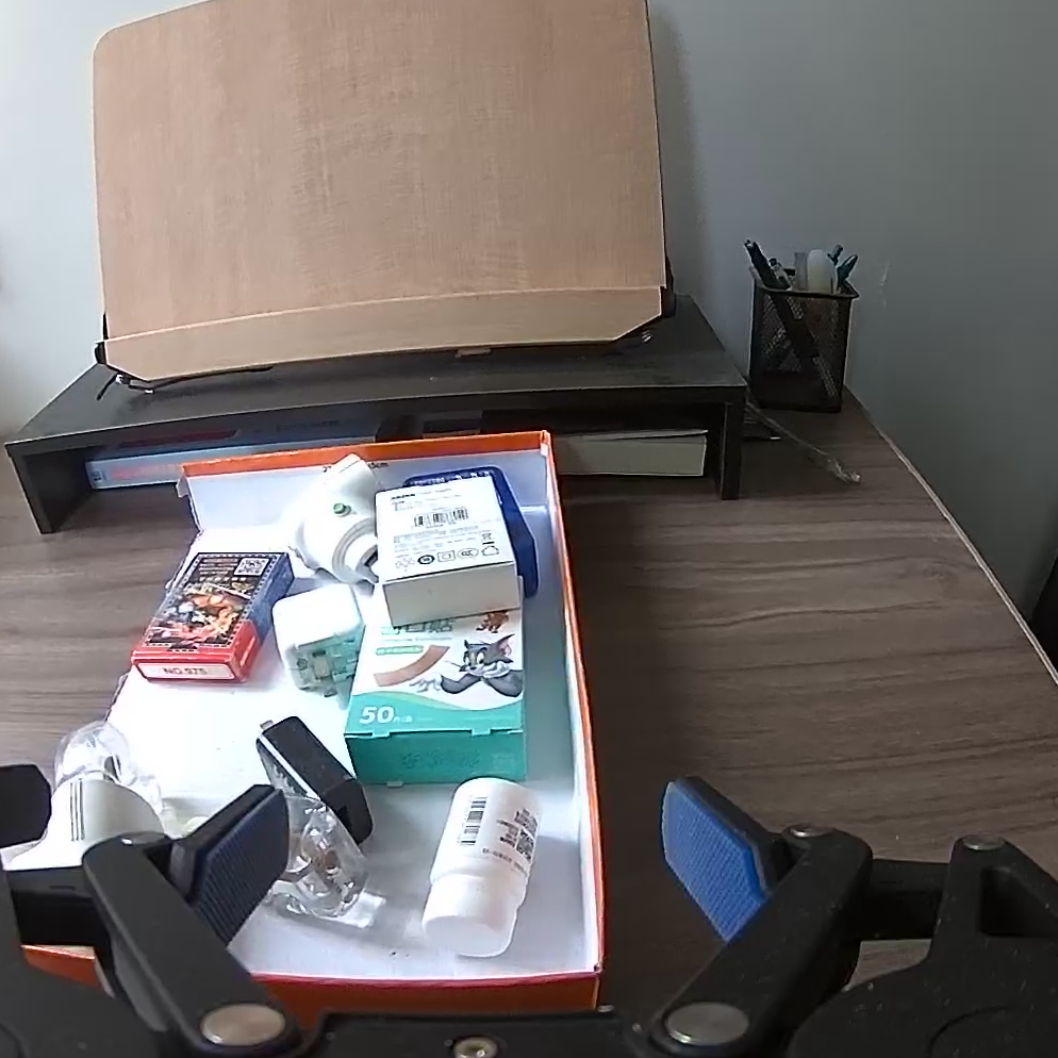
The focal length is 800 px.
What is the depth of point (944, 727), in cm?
30.8
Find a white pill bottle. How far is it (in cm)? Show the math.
Position in the image: (484, 865)
Edges: (435, 853), (529, 882)
Apparent size = √((529 - 435)² + (882 - 853)²) = 98 px
True size ≈ 3.2 cm
Distance = focal length · true size / apparent size = 800 · 3.2 / 98 = 26.1 cm
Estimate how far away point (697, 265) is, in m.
0.585
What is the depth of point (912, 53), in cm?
44.8
